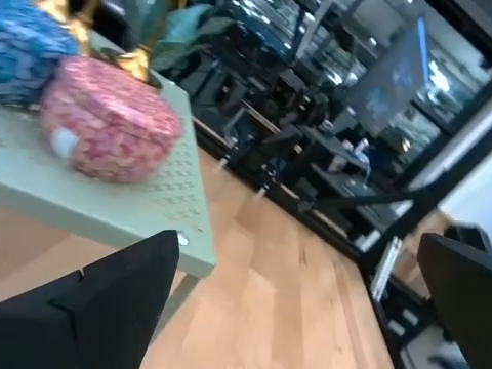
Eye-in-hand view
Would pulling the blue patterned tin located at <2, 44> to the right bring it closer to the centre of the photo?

yes

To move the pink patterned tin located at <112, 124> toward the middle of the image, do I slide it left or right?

right

